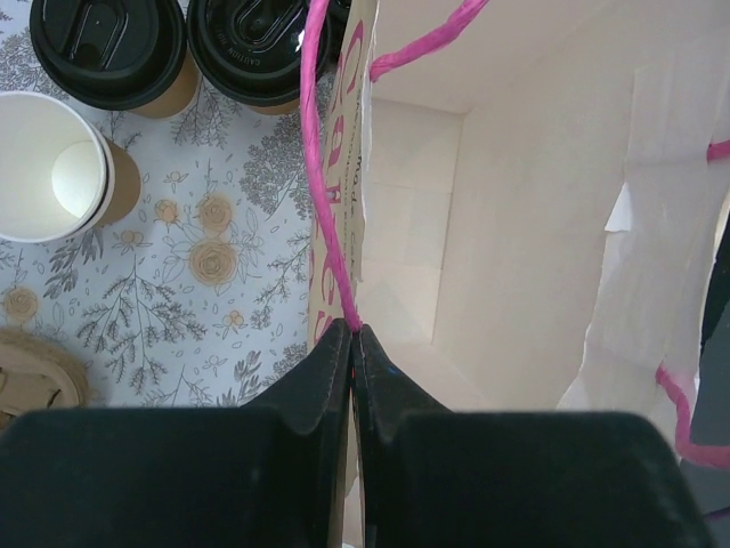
- Distance of the spot at pixel column 380, row 248 from the lens? Use mm. No need to be exact.
- The depth is 383 mm.
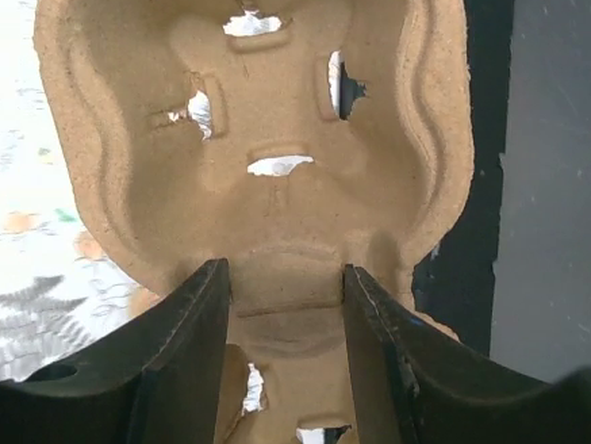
- Distance of the spot at pixel column 273, row 19 from the lens? Use mm. No need to be exact.
- The depth is 163 mm.
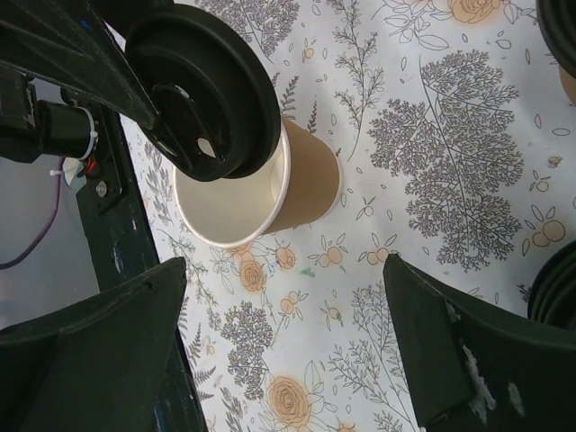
- Distance of the spot at pixel column 113, row 229 from the lens? Use mm. No need to be exact.
- The depth is 431 mm.
